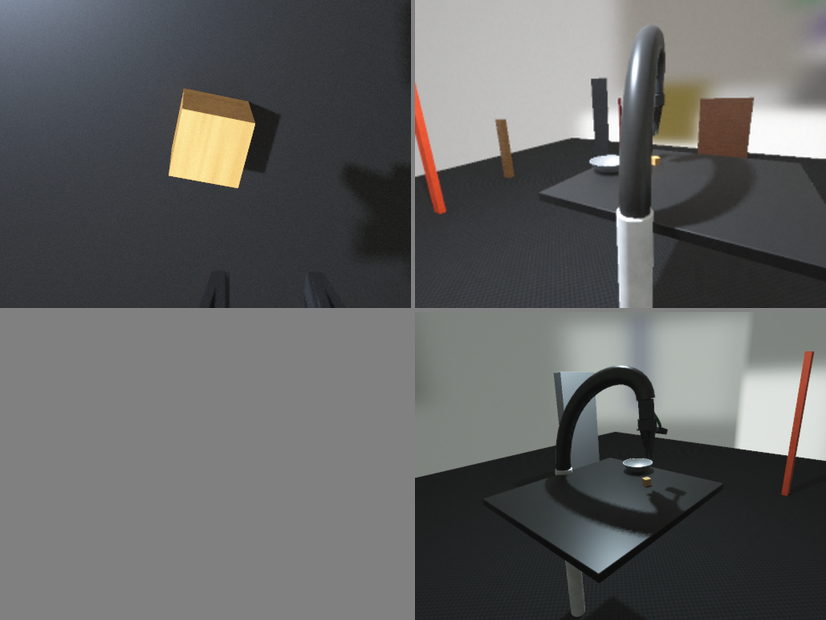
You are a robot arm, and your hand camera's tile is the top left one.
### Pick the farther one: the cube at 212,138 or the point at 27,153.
the point at 27,153

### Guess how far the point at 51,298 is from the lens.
27.2 centimetres

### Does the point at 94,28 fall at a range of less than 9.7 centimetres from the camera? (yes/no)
no

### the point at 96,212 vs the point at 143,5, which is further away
the point at 96,212

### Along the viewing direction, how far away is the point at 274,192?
24.8 centimetres

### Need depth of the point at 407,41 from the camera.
21.9 centimetres

